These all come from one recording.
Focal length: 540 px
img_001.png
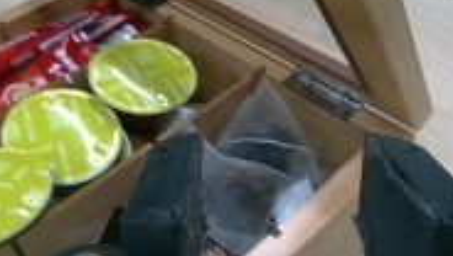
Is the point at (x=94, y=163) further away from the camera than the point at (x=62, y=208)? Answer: yes
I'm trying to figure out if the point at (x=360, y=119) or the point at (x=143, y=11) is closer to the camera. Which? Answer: the point at (x=360, y=119)
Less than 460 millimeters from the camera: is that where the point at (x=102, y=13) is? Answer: yes
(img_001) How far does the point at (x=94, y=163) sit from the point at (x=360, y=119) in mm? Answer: 121 millimeters
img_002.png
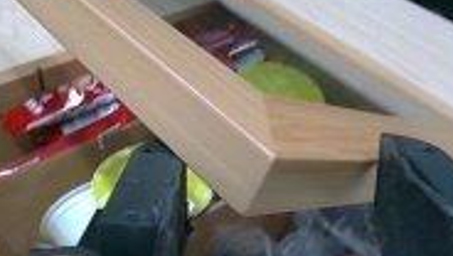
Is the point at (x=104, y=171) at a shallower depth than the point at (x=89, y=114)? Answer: yes
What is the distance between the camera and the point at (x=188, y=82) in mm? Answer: 98 millimeters
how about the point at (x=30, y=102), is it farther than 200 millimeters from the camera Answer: yes
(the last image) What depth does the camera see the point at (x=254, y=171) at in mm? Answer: 88 millimeters
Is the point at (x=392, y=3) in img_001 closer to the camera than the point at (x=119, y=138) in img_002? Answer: yes
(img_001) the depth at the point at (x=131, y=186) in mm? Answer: 230 millimeters
